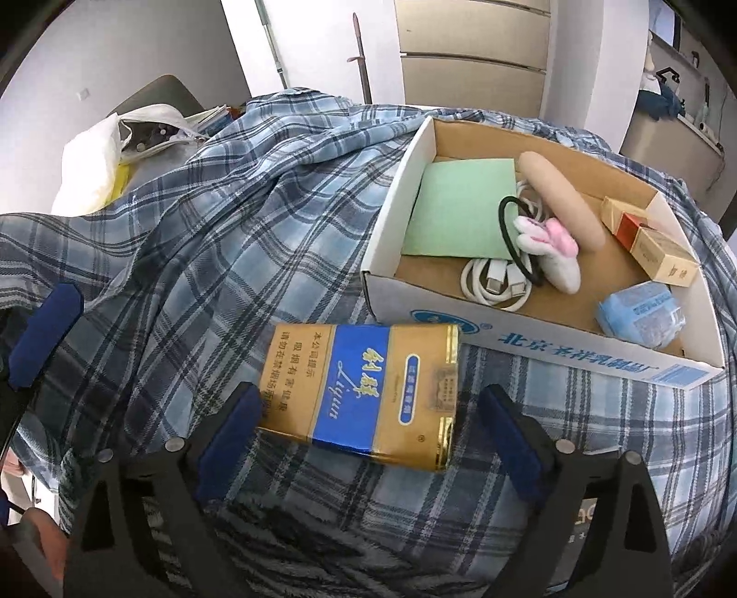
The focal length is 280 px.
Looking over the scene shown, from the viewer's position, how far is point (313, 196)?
218 mm

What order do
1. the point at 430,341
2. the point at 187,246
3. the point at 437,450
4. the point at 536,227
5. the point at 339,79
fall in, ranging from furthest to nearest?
the point at 339,79 → the point at 187,246 → the point at 536,227 → the point at 430,341 → the point at 437,450

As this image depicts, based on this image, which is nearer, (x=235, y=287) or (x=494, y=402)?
(x=494, y=402)

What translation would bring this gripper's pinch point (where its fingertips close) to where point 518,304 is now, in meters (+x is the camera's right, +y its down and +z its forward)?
(0.076, -0.038, 0.002)

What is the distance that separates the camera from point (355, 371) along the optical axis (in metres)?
0.113

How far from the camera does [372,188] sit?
21.0cm

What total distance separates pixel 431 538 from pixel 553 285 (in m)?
0.152

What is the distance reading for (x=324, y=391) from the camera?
0.112 metres

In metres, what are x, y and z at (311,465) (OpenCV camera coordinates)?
(-0.026, 0.074, 0.116)

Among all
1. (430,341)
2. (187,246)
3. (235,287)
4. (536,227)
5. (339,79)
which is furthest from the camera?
(339,79)

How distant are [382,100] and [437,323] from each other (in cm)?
143.6

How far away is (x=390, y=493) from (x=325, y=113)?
38.9 centimetres

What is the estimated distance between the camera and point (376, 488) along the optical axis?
4.24 inches

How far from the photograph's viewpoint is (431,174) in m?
0.192

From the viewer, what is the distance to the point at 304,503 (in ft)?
0.346

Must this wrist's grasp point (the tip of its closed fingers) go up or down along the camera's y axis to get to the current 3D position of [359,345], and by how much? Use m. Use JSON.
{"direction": "up", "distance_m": 0.021}

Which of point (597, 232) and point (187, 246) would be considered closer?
point (597, 232)

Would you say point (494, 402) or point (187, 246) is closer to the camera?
point (494, 402)

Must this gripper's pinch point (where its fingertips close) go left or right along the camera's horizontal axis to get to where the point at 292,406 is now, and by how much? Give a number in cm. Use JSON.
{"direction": "left", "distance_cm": 3.3}

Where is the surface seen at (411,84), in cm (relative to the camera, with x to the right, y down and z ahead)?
(15.6, -79.8, 77.3)

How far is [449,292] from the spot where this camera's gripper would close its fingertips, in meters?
0.066

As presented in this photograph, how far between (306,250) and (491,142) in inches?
7.08

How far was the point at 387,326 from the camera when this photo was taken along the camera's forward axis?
11.9cm

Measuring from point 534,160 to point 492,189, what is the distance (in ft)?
0.123

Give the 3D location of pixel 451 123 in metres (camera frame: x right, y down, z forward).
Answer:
(0.071, -0.157, 0.196)

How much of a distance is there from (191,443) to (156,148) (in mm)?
361

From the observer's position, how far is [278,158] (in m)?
0.235
